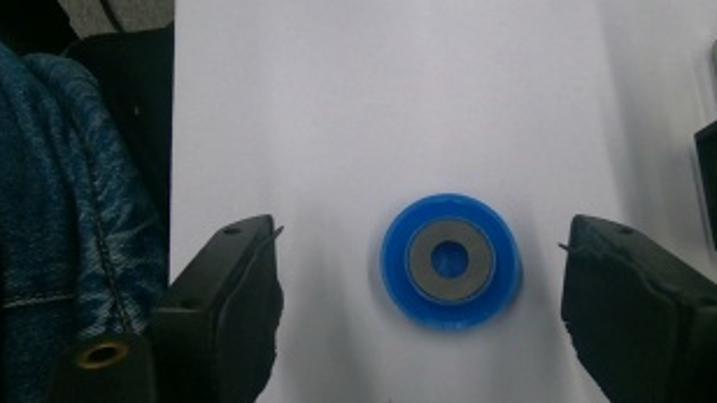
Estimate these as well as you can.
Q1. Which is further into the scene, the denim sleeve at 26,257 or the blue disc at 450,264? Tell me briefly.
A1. The denim sleeve, by depth.

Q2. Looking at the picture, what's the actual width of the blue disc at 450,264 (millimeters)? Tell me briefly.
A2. Roughly 29 millimetres.

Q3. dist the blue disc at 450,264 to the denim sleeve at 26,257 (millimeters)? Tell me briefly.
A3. Approximately 141 millimetres.

